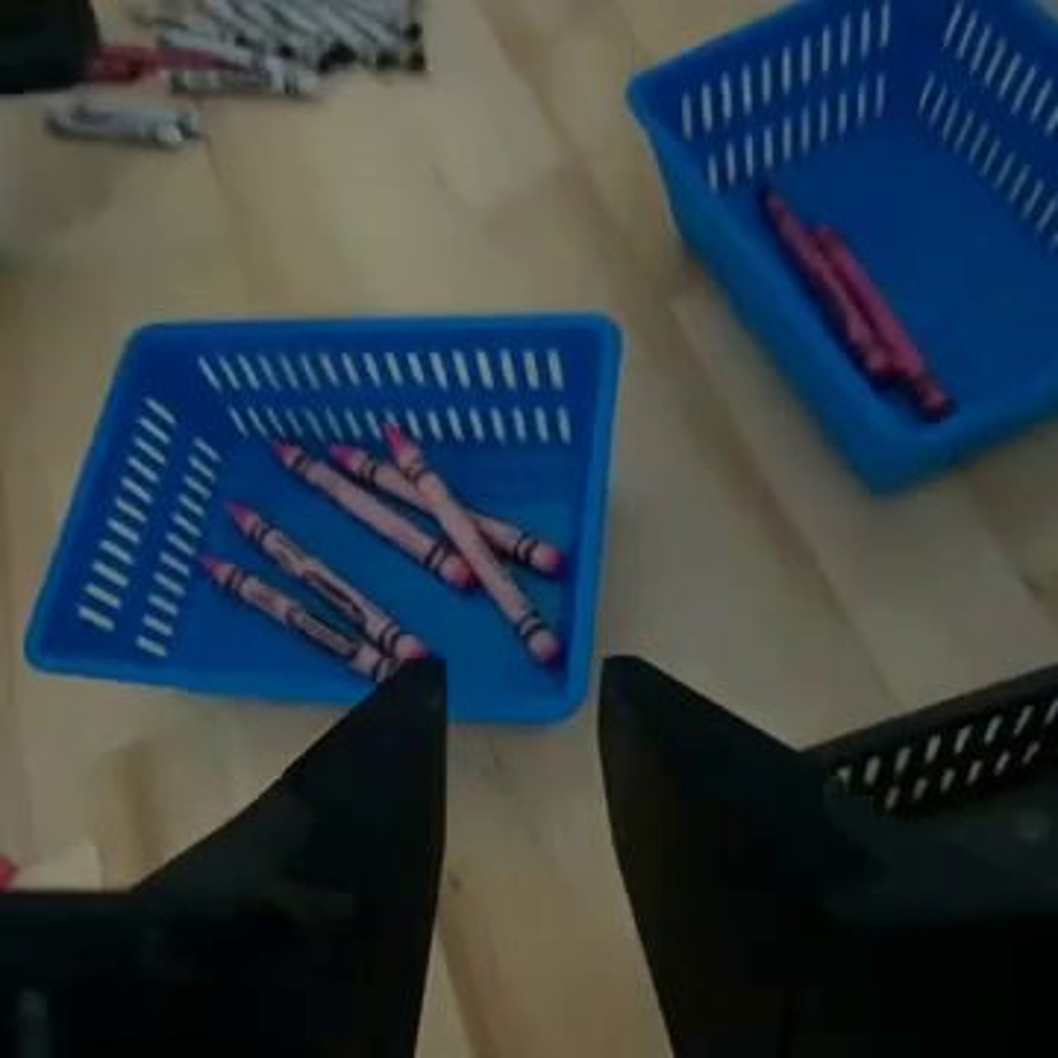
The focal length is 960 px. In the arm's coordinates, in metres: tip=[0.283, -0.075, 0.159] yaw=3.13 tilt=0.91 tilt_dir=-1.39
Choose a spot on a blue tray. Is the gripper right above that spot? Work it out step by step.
Blue tray: at (495, 383)
Spot straight below the gripper: (646, 925)
Offset right in the image ≈ -0.026 m
Offset up in the image ≈ 0.147 m
Image right, in the arm's axes = (cos(yaw), sin(yaw)) = (cos(3.13), sin(3.13)) = (-1.000, 0.012)
Image up, in the arm's axes = (-sin(yaw), cos(yaw)) = (-0.012, -1.000)
Move = offset right × image right + offset up × image up = -0.026 × (-1.000, 0.012) + 0.147 × (-0.012, -1.000) = (0.024, -0.147) m
New position = tip + move = (0.283, -0.075) + (0.024, -0.147) = (0.307, -0.222) m
Length of the move = √(0.024² + (-0.147)²) = 0.149 m
Lined up (within 0.02 m)? 0.149 ≥ 0.02, so no
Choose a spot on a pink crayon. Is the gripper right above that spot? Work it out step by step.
Pink crayon: at (542, 642)
Spot straight below the gripper: (646, 925)
Offset right in the image ≈ -0.020 m
Offset up in the image ≈ 0.075 m
Image right, in the arm's axes = (cos(yaw), sin(yaw)) = (cos(3.13), sin(3.13)) = (-1.000, 0.012)
Image up, in the arm's axes = (-sin(yaw), cos(yaw)) = (-0.012, -1.000)
Move = offset right × image right + offset up × image up = -0.020 × (-1.000, 0.012) + 0.075 × (-0.012, -1.000) = (0.019, -0.075) m
New position = tip + move = (0.283, -0.075) + (0.019, -0.075) = (0.302, -0.150) m
Length of the move = √(0.019² + (-0.075)²) = 0.077 m
Lined up (within 0.02 m)? 0.077 ≥ 0.02, so no
